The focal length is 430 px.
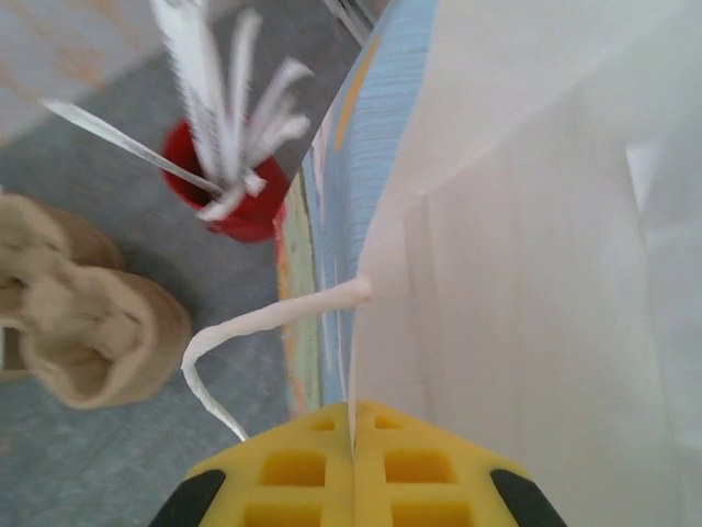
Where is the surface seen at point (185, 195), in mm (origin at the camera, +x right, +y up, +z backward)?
(-150, 56, -377)

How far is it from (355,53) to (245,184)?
263 millimetres

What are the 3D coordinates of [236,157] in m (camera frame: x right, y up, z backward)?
(-0.107, 0.092, -0.385)

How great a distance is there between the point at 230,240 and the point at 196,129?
134 millimetres

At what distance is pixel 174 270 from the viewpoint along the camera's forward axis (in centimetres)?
47.4

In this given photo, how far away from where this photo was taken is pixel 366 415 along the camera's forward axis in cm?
8.2

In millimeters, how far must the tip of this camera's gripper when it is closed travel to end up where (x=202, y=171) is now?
374

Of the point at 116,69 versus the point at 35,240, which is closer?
the point at 35,240

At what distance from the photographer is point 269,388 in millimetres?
435

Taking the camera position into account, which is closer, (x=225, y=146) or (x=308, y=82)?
(x=225, y=146)

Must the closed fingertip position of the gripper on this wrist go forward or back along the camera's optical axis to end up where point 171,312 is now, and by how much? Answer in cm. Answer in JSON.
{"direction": "forward", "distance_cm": 29.3}

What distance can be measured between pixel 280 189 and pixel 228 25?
0.274 metres

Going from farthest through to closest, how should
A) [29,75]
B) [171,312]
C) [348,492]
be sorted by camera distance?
[29,75]
[171,312]
[348,492]

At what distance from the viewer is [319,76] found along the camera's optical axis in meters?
0.513

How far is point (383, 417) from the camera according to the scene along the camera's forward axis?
0.268 ft

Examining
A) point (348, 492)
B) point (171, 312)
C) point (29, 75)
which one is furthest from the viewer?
point (29, 75)

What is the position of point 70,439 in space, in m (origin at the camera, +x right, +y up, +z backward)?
(-0.297, -0.187, -0.443)

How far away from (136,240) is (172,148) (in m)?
0.154

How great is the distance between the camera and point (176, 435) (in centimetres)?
43.3

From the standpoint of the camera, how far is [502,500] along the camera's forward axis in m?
0.056

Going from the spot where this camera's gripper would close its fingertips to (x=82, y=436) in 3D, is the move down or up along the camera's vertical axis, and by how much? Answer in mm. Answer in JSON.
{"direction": "down", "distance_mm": 149}

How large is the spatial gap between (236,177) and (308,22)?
0.880ft

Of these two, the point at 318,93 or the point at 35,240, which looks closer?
the point at 35,240

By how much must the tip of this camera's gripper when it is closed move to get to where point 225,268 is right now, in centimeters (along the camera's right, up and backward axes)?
(-14.3, 2.6, -37.6)

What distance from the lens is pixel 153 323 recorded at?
35.0 cm

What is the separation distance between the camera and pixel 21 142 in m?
0.535

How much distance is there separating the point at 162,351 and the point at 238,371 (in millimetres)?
96
